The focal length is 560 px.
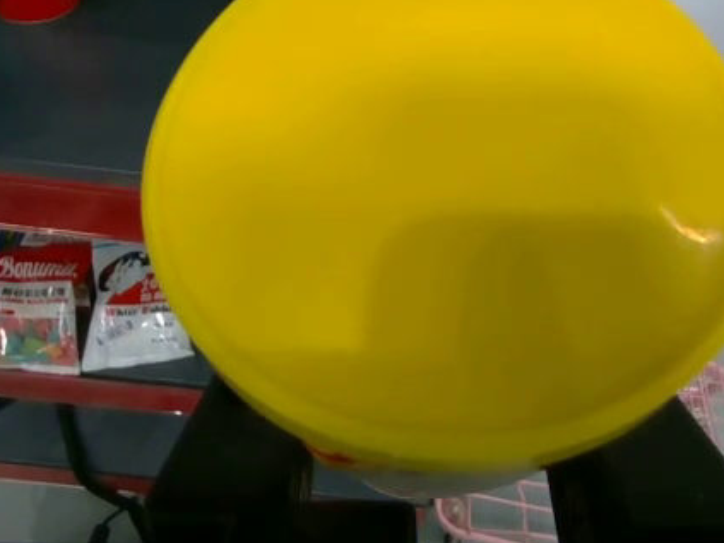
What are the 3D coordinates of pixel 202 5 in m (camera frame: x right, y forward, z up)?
(-0.133, 0.465, 0.222)

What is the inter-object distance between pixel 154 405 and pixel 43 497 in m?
0.524

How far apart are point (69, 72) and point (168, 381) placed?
42.5 cm

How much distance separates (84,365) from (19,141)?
424 mm

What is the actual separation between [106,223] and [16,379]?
476 mm

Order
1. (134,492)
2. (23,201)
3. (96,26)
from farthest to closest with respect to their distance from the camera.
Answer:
(134,492)
(96,26)
(23,201)

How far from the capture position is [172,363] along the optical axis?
0.728 meters

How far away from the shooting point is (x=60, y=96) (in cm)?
40.0

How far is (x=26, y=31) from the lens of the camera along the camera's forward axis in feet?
1.426

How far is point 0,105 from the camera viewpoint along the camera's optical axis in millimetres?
391

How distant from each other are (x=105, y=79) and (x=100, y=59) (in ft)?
0.082

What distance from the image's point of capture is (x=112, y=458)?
3.470ft

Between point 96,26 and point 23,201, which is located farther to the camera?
point 96,26

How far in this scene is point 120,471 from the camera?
1.050 metres

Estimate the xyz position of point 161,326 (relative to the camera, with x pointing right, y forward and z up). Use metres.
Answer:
(-0.258, 0.731, -0.071)

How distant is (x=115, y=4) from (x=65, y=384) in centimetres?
48.5

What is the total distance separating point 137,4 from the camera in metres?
0.461

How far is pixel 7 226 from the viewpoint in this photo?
383 millimetres

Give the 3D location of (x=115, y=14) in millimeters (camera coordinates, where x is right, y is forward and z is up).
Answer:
(-199, 452, 208)

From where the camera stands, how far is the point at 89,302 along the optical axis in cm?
74.3

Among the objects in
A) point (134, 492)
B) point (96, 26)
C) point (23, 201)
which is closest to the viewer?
point (23, 201)

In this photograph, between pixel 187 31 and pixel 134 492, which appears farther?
pixel 134 492
